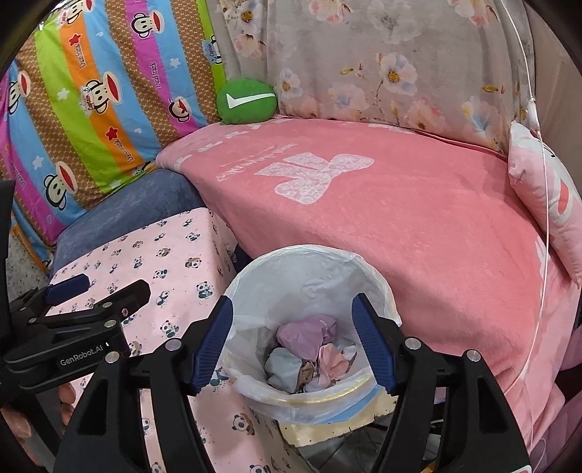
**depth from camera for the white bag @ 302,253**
14.8 inches

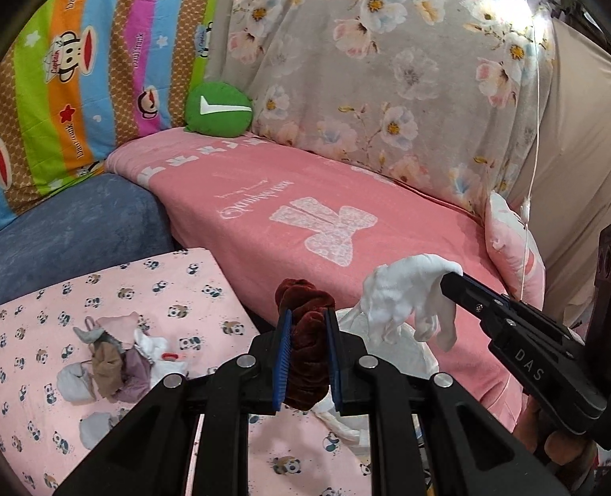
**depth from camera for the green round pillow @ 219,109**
39.1 inches

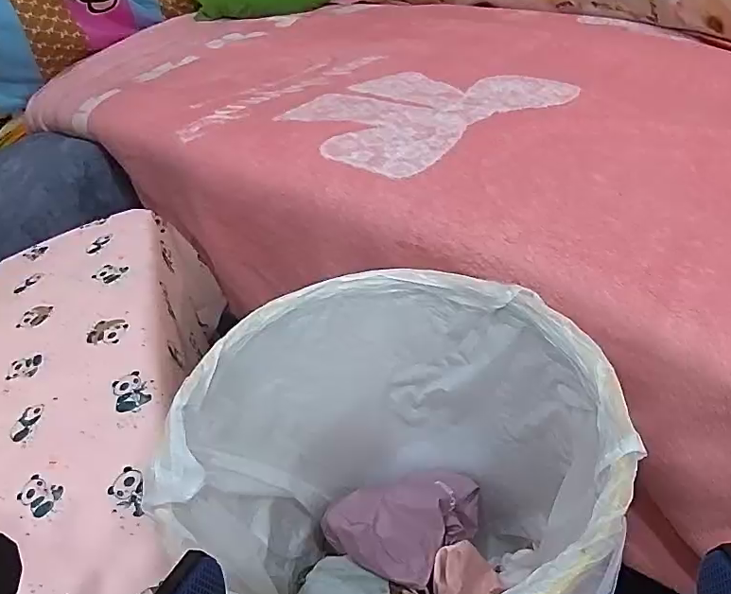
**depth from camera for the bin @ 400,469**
17.6 inches

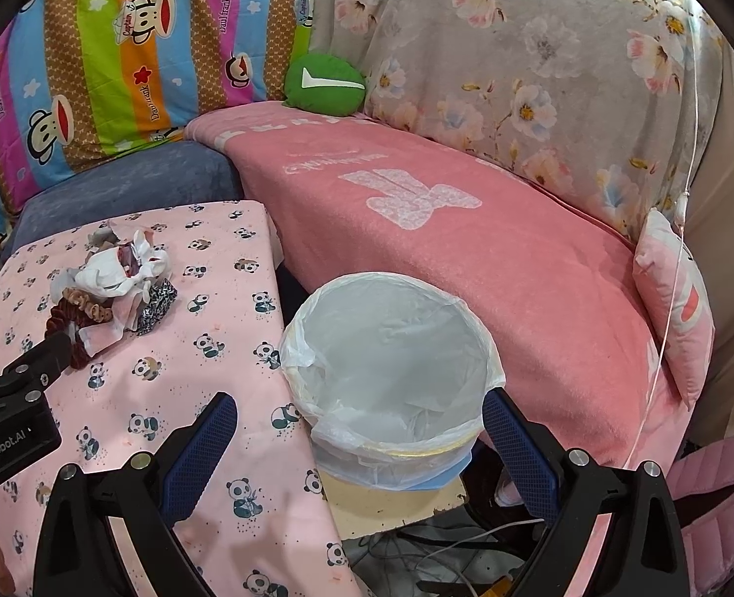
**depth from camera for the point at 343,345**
18.3 inches

